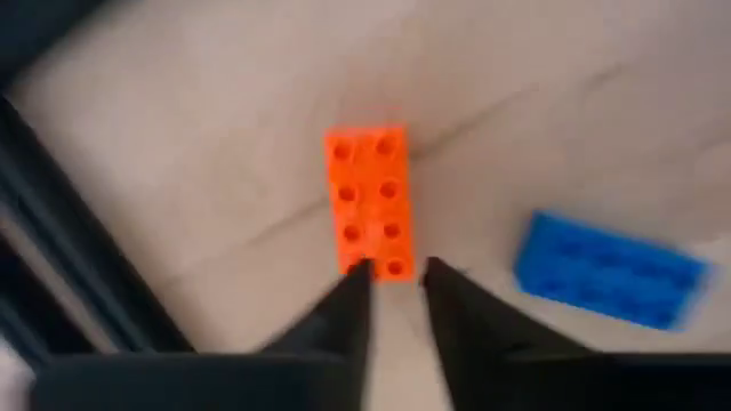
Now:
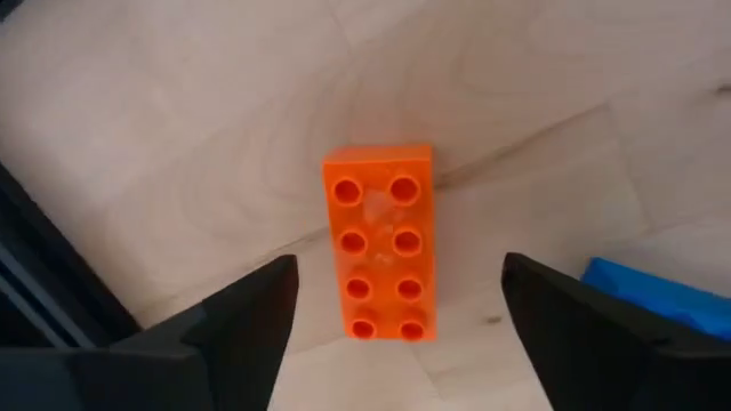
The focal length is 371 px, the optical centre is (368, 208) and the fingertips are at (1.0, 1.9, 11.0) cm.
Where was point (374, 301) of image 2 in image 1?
[364, 244]
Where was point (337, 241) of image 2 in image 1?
[335, 195]
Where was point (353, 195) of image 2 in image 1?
[347, 157]
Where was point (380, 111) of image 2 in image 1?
[366, 99]
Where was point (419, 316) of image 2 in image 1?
[401, 254]
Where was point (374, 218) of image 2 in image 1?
[363, 174]
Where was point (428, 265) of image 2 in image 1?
[406, 209]
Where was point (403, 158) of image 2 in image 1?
[385, 127]
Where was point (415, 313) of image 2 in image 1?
[397, 251]
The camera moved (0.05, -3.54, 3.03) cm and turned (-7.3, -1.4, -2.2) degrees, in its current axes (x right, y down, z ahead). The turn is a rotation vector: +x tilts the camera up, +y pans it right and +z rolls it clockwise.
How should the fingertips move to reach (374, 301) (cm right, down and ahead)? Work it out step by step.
Same point in image 1: (364, 244)
Lens distortion: small
Corrected for the turn = (364, 244) rotated by (7.3, 1.4, 2.2) degrees = (373, 197)
Disparity in y = 197 - 301 = -104 px
Pixels from centre = 197 - 208 = -11 px
Depth = (focal length * move down - pixels from centre * move ahead) / disparity = (371 * (-3.54) - (-11) * 3.03) / (-104) = (-1313.34 - (-33.33)) / (-104) = -1280.01 / (-104) = 12.3 cm
Right of the camera = (x - centre x) * depth / focal length = (374 - 368) * 12.3 / 371 = 0.2 cm
Down from the camera = (y - centre y) * depth / focal length = (301 - 208) * 12.3 / 371 = 3.1 cm
Offset = (right, down, depth) - fingertips = (0.2, 3.1, 12.3) - (1.0, 1.9, 11.0) = (-0.8, 1.2, 1.3) cm
Between the fingers? maybe
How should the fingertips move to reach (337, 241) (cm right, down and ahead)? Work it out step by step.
Same point in image 1: (335, 195)
Lens distortion: small
Corrected for the turn = (335, 195) rotated by (7.3, 1.4, 2.2) degrees = (345, 146)
Disparity in y = 146 - 241 = -95 px
Pixels from centre = 146 - 208 = -62 px
Depth = (focal length * move down - pixels from centre * move ahead) / disparity = (371 * (-3.54) - (-62) * 3.03) / (-95) = (-1313.34 - (-187.86)) / (-95) = -1125.48 / (-95) = 11.8 cm
Right of the camera = (x - centre x) * depth / focal length = (337 - 368) * 11.8 / 371 = -1.0 cm
Down from the camera = (y - centre y) * depth / focal length = (241 - 208) * 11.8 / 371 = 1.0 cm
Offset = (right, down, depth) - fingertips = (-1.0, 1.0, 11.8) - (1.0, 1.9, 11.0) = (-2.0, -0.9, 0.8) cm
Between the fingers? maybe
